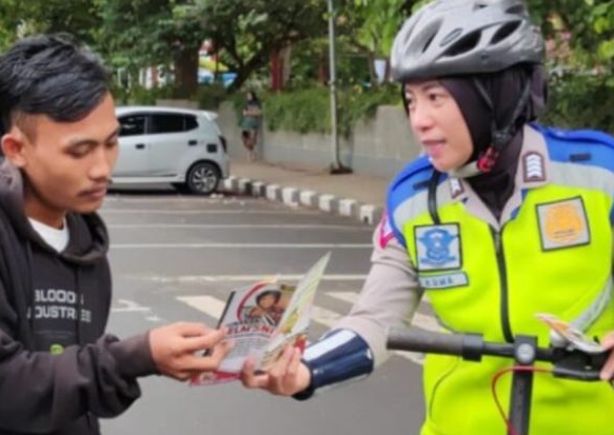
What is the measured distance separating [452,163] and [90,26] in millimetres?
30260

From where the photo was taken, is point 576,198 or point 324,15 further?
point 324,15

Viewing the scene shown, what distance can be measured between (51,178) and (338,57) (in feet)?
97.3

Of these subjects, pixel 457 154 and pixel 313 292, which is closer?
pixel 313 292

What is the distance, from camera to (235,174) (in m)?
25.6

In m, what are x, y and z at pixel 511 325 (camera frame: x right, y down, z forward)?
(0.39, 0.20, 2.49)

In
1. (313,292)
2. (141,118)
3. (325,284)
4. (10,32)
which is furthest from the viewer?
(10,32)

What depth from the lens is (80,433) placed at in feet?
7.45

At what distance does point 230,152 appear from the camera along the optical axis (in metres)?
31.0

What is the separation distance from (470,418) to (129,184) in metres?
21.0

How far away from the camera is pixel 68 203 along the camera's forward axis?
2.28 meters

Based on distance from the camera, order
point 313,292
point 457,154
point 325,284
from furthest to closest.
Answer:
point 325,284 > point 457,154 > point 313,292

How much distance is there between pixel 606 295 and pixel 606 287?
0.06 feet

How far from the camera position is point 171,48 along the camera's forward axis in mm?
30027

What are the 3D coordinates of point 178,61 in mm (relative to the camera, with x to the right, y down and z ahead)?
(-3080, -3733, 31823)

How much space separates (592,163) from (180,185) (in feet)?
67.3

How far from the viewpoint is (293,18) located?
27.9m

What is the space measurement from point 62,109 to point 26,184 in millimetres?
156

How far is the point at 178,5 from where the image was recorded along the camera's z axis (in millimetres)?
28365

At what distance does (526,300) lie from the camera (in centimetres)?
250

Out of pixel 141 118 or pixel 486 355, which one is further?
pixel 141 118

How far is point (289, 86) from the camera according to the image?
1202 inches

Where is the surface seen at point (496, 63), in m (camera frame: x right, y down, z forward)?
(0.35, -0.28, 2.45)
